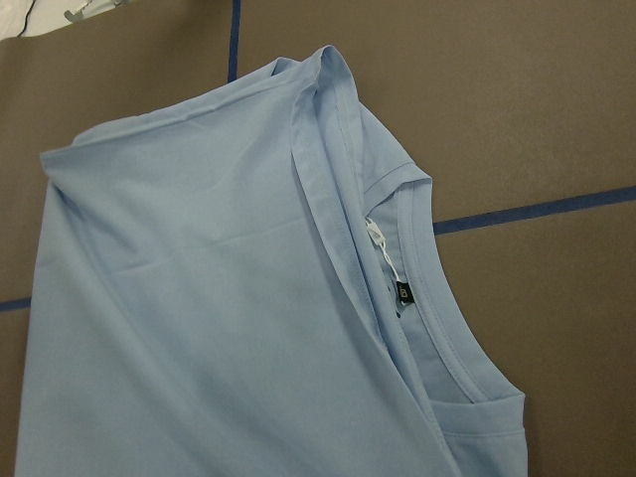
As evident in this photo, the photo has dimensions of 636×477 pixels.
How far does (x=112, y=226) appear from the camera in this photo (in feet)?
1.388

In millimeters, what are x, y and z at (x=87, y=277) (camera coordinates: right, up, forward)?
(-199, -35, 395)

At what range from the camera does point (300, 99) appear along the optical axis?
15.92 inches

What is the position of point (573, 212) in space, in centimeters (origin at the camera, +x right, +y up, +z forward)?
(17.1, 1.7, 30.9)

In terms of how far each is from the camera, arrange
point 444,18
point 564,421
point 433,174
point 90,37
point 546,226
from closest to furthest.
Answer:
point 564,421, point 546,226, point 433,174, point 444,18, point 90,37

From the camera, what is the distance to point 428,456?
268 millimetres

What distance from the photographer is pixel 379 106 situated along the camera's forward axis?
400 mm

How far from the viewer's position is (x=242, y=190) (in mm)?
398

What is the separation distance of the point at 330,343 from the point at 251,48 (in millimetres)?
330

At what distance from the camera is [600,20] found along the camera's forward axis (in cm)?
36.9

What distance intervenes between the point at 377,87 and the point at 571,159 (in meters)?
0.172

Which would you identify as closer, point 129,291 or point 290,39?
point 129,291

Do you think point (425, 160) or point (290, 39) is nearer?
point (425, 160)

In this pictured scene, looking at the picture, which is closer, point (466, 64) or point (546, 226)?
point (546, 226)

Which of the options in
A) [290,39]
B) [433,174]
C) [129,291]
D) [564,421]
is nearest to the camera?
[564,421]

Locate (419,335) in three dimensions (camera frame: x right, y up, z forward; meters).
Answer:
(0.066, -0.064, 0.301)

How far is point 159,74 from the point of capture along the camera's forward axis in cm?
51.3

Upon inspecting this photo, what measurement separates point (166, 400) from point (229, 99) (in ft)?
0.923

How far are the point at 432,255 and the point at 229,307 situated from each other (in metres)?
0.157

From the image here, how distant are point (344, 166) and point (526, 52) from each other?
179mm

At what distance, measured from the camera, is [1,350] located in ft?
1.335

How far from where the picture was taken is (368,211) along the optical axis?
1.161ft

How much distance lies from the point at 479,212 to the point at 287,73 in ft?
0.746
